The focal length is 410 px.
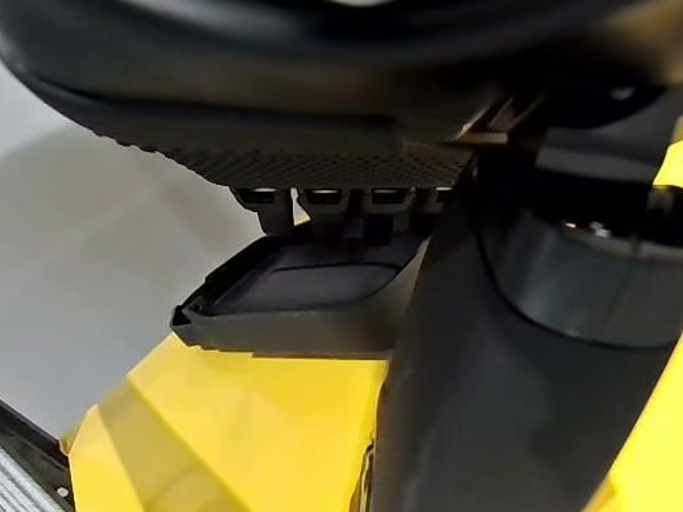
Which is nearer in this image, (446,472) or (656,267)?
(656,267)

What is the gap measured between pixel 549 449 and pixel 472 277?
31mm

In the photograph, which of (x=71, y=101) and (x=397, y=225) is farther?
(x=397, y=225)

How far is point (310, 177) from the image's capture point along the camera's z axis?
0.290 ft

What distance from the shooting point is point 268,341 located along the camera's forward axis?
0.19m

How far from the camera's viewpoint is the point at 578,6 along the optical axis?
4.5cm

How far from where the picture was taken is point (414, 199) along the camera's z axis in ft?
0.35

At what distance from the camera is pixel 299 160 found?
0.08 metres

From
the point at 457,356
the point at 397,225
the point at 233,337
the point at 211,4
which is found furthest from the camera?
the point at 233,337

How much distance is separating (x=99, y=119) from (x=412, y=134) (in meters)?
0.05

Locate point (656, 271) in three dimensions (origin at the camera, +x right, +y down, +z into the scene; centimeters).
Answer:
(4.1, 0.2, 5.3)

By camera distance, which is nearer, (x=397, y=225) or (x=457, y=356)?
(x=457, y=356)

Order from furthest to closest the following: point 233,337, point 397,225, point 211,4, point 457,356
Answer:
point 233,337
point 397,225
point 457,356
point 211,4

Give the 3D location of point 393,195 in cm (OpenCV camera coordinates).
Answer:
(1.3, -1.5, 10.5)

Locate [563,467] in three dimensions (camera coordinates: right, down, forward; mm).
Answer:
(37, 35, 67)

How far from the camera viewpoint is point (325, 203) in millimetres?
111

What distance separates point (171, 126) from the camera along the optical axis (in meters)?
0.06

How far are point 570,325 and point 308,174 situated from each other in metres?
0.06

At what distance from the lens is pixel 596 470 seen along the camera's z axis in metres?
0.07

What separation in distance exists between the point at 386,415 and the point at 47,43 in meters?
0.08

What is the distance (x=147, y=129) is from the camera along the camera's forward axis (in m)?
0.06

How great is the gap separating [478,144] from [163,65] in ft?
0.15
